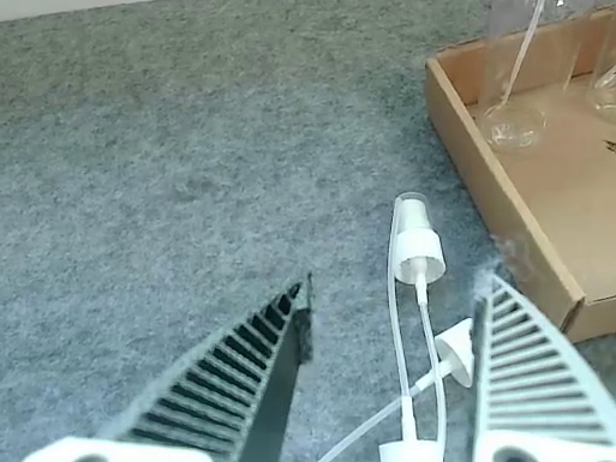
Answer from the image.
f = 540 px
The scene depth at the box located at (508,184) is twenty-two centimetres.
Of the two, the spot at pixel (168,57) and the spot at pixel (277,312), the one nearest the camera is the spot at pixel (277,312).
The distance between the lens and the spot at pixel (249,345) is eleven centimetres.
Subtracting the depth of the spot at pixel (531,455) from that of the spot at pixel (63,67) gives thirty-one centimetres.
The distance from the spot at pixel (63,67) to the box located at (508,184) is thirty-two centimetres.
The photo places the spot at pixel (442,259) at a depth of twenty-four centimetres.
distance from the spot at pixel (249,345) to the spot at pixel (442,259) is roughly fifteen centimetres
